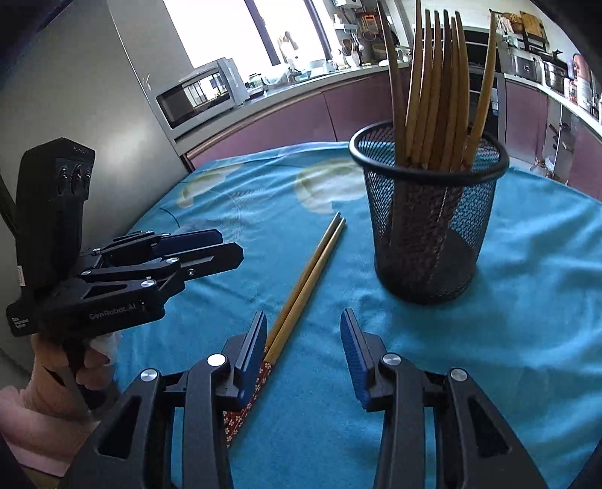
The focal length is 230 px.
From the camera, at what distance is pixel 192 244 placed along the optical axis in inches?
6.83

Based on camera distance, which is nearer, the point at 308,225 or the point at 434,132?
the point at 434,132

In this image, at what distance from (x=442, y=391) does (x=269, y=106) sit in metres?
0.977

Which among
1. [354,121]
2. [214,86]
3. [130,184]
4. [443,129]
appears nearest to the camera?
[443,129]

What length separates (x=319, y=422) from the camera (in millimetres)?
111

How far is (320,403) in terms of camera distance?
0.119 metres

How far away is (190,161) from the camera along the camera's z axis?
636 millimetres

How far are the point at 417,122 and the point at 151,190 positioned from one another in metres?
0.609

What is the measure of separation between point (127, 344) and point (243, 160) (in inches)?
15.61

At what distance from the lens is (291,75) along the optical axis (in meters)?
1.218

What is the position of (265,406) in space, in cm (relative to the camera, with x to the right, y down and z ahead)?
(-2.4, 9.4, 12.6)

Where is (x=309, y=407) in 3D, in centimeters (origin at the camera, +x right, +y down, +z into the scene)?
(0.5, 8.9, 11.9)

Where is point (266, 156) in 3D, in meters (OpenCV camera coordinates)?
(-0.069, -0.197, 0.404)

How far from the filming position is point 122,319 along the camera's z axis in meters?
0.080

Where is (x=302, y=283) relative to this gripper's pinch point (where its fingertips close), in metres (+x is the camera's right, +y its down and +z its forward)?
(-0.001, -0.019, 0.053)

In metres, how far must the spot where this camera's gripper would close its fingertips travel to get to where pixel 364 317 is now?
0.046

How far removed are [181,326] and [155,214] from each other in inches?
13.95

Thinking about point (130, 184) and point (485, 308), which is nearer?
point (485, 308)

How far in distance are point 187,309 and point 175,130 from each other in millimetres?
849

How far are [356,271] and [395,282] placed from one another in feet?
0.122

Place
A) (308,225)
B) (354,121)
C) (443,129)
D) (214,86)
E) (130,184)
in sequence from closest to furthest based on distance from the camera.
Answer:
1. (443,129)
2. (308,225)
3. (130,184)
4. (214,86)
5. (354,121)

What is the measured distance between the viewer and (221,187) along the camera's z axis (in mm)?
381

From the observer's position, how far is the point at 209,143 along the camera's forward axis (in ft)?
2.159

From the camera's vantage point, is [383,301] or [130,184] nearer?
[383,301]

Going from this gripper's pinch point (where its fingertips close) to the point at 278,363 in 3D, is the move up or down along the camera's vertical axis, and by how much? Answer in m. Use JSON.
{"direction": "down", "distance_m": 0.034}

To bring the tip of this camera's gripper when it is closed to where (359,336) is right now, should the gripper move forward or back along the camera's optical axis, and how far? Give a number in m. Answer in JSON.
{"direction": "back", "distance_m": 0.036}

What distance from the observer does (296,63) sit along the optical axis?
1.218 metres
